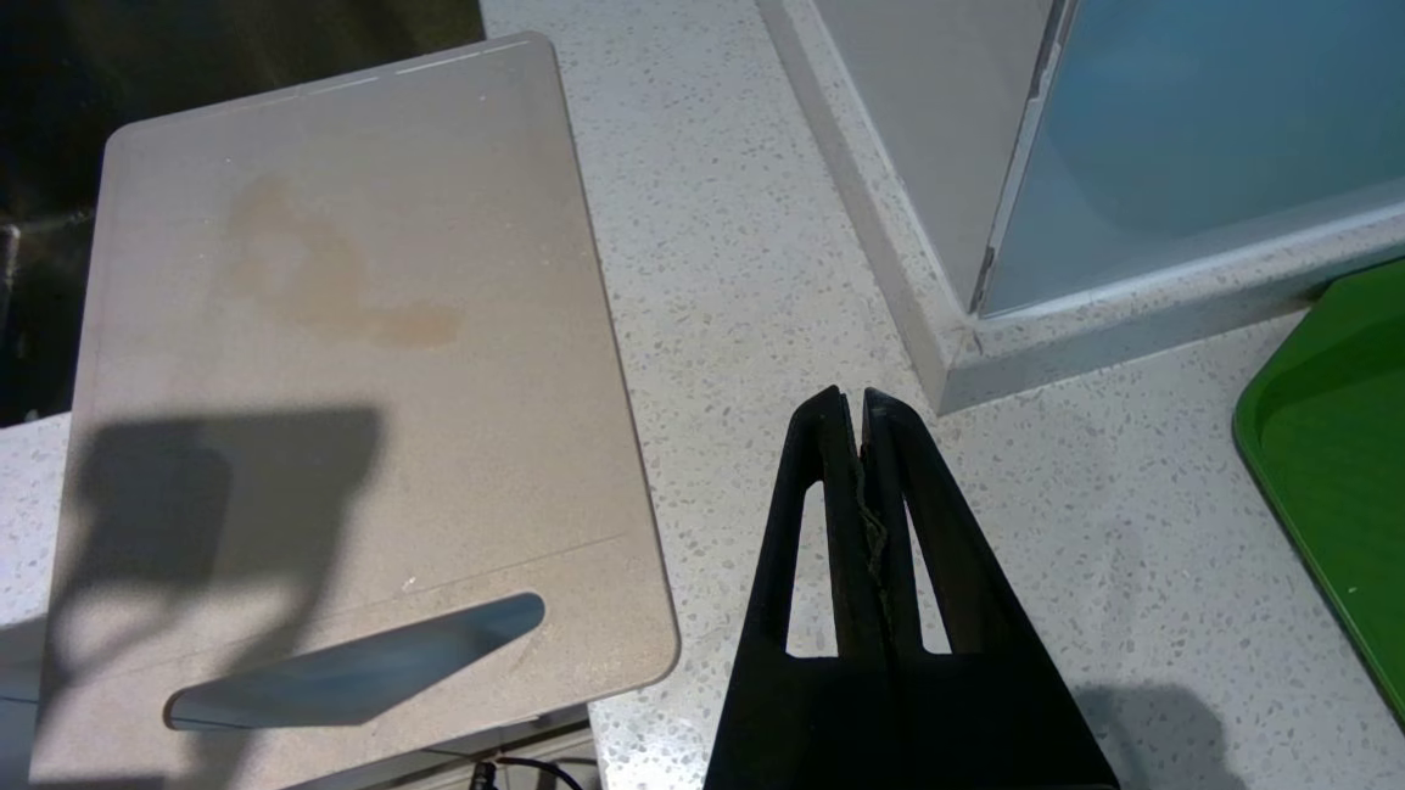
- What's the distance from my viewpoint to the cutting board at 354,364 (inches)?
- 15.6 inches.
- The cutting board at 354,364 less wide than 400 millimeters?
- Yes.
